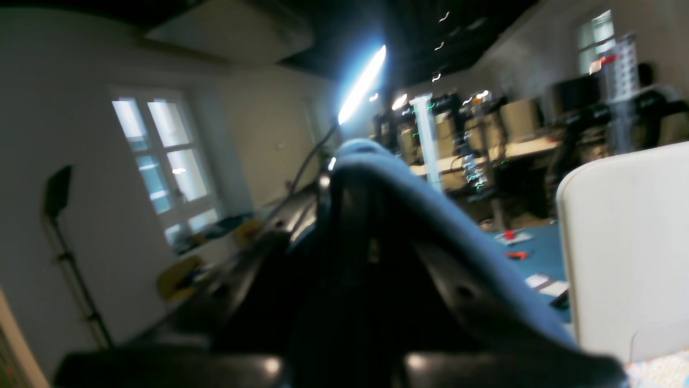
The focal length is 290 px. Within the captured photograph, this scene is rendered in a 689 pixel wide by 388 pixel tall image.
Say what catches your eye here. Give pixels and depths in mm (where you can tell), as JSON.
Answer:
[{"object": "cream-coloured panel", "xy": [624, 242], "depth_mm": 536}, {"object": "t-shirt", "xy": [430, 226]}]

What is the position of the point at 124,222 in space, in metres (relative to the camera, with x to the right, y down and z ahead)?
(-1.542, 0.174, 1.983)

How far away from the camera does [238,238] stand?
8.157 ft

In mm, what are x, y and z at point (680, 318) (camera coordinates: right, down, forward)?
(653, 240, 561)

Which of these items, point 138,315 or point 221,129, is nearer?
point 138,315

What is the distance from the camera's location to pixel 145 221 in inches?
82.39

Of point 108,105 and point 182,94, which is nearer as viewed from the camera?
point 108,105

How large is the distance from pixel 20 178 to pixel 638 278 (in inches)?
102.45

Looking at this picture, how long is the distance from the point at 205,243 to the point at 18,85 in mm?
1421

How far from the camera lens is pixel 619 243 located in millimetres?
538

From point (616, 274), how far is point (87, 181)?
2.562 m

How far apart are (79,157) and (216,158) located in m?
1.130

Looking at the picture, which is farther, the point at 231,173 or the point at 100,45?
the point at 231,173

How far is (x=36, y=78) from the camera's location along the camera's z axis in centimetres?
171.5

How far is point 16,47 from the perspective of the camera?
1655 millimetres

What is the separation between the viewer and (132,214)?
2038mm

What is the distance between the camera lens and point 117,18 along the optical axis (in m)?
2.193

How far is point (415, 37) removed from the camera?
379.5 cm
